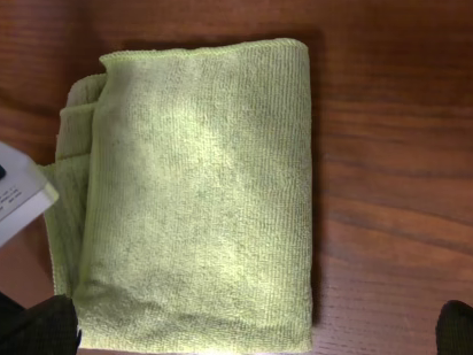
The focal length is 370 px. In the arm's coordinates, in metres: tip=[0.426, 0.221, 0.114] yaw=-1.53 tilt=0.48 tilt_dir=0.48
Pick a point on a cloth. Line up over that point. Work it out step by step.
Cloth: at (178, 218)
Going straight down, the gripper lands at: (293, 263)
Offset right in the image ≈ -0.064 m
Offset up in the image ≈ 0.021 m
Image right, in the arm's axes = (cos(yaw), sin(yaw)) = (cos(-1.53), sin(-1.53)) = (0.041, -0.999)
Image up, in the arm's axes = (-sin(yaw), cos(yaw)) = (0.999, 0.041)
Move = offset right × image right + offset up × image up = -0.064 × (0.041, -0.999) + 0.021 × (0.999, 0.041) = (0.018, 0.065) m
Target = tip + move = (0.426, 0.221) + (0.018, 0.065) = (0.444, 0.286) m
Length of the move = √(0.018² + 0.065²) = 0.067 m
Lined up before the move (within 0.02 m)? 0.067 ≥ 0.02, so no
